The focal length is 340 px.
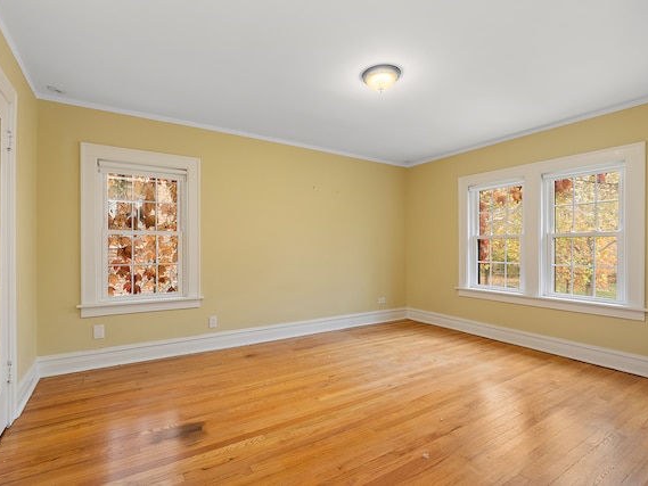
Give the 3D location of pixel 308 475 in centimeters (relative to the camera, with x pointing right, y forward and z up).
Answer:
(-9, 179, -121)

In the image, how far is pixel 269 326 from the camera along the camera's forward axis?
4292 mm

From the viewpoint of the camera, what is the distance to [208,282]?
3.87 metres

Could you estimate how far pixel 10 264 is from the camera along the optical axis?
2.22m

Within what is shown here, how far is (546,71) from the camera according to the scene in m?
2.73

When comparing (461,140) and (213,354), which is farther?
(461,140)

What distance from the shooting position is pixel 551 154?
12.8 feet

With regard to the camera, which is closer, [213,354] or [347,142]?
[213,354]

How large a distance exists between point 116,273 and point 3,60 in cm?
198

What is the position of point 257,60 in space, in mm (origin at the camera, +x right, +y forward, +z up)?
(-494, 2540, 1354)

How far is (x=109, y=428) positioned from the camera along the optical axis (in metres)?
2.21

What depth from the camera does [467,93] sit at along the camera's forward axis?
3126mm

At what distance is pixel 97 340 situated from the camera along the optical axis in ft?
10.7

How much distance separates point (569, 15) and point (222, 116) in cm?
295

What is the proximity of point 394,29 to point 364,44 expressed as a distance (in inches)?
9.3

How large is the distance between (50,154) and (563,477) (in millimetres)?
4428

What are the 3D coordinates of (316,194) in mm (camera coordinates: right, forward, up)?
(-116, 4717, 672)

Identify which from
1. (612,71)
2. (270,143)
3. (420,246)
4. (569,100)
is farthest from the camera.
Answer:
(420,246)

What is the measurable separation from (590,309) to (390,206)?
2.81 meters

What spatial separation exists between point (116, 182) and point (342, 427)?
3114 mm

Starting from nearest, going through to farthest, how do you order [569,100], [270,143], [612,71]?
[612,71] → [569,100] → [270,143]

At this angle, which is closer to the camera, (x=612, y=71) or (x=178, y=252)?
(x=612, y=71)

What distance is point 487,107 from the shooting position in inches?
135
